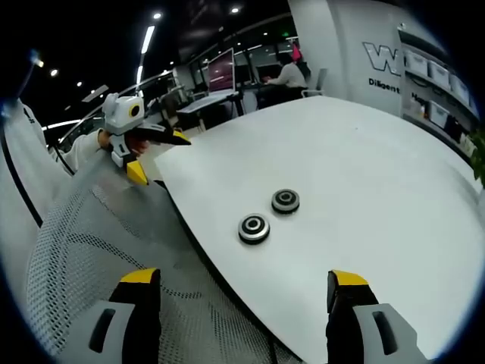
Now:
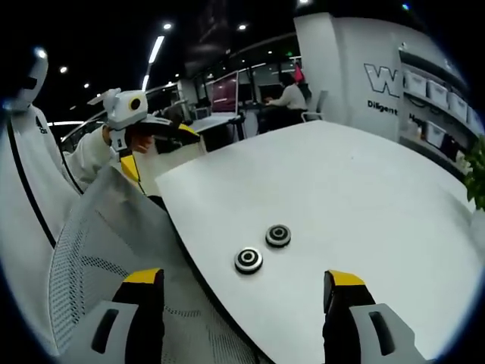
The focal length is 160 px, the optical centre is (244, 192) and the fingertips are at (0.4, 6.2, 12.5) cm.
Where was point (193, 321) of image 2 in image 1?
[195, 304]
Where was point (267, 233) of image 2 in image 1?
[273, 199]
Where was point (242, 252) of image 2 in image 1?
[247, 219]
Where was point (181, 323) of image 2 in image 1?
[181, 306]
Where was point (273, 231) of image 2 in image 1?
[280, 196]
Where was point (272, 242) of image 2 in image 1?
[279, 207]
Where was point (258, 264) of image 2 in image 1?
[264, 233]
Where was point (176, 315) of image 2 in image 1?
[175, 296]
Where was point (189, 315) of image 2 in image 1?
[191, 297]
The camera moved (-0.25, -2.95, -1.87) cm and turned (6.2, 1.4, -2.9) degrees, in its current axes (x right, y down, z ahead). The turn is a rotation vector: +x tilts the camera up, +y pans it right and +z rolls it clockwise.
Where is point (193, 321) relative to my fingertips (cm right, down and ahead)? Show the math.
In image 1: (195, 304)
Lens distortion: too large to triangulate
Estimated depth ≈ 14.7 cm
Right of the camera ≈ -6.4 cm
Down from the camera ≈ 16.2 cm
Offset = (right, down, depth) − fingertips = (-6.4, 16.2, 14.7) − (0.4, 6.2, 12.5) = (-6.8, 10.0, 2.2) cm
Would closing now pinch that exact spot? no
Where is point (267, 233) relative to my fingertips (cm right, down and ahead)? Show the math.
In image 1: (273, 199)
Lens distortion: too large to triangulate
Estimated depth ≈ 25.7 cm
Right of the camera ≈ 3.7 cm
Down from the camera ≈ 6.8 cm
Offset = (right, down, depth) − fingertips = (3.7, 6.8, 25.7) − (0.4, 6.2, 12.5) = (3.3, 0.6, 13.2) cm
Would closing now pinch that exact spot? no
